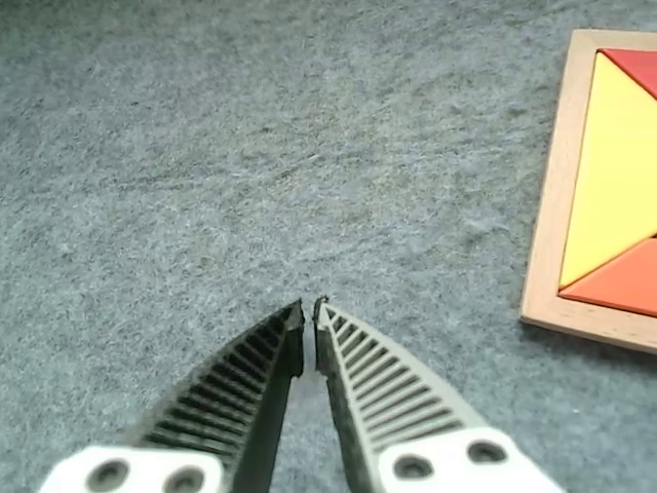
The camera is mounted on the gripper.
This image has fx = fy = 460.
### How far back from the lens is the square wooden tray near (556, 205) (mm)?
~159 millimeters

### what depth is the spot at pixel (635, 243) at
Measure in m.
~0.148 meters

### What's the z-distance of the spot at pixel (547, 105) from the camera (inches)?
~7.2 inches

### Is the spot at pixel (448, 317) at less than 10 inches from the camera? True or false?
true

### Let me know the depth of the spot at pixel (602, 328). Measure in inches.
~5.6 inches

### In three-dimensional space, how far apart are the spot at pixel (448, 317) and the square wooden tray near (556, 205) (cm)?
~5.3 centimeters

